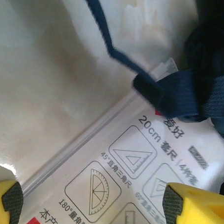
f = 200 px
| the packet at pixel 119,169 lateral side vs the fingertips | right |
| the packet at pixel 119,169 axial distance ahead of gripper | 0.028 m |
